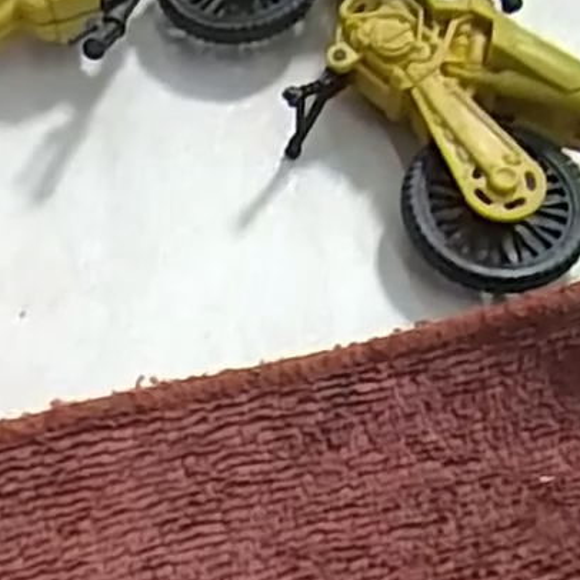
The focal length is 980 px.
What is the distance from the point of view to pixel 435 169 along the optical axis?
206mm

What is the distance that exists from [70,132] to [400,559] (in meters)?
0.118

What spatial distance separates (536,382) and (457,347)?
1.6 cm

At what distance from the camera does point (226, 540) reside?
0.169 m

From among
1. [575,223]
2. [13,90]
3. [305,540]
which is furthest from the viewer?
[13,90]

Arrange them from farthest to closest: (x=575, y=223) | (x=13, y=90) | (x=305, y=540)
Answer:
(x=13, y=90)
(x=575, y=223)
(x=305, y=540)

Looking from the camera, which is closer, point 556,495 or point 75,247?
point 556,495

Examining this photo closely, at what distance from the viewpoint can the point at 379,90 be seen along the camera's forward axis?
0.215 meters

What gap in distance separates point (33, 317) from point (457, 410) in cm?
8.5

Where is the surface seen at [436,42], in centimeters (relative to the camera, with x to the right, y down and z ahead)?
(3.1, -5.3, 21.4)

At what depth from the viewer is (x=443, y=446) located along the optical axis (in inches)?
7.12

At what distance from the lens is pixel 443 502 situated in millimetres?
175

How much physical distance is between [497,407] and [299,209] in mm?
60

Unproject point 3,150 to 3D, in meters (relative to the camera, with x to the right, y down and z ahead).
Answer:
(-0.064, -0.031, 0.217)

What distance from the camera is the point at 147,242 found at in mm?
204

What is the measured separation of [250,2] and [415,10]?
39 mm

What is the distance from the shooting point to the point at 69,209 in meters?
0.207

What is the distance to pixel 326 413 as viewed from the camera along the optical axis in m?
0.182

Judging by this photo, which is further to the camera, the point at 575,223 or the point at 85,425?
the point at 575,223

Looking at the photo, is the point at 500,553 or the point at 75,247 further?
the point at 75,247

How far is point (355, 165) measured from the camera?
21.9cm

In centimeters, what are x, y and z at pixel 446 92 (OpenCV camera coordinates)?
(3.2, -4.1, 20.7)

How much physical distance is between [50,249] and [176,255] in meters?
0.026
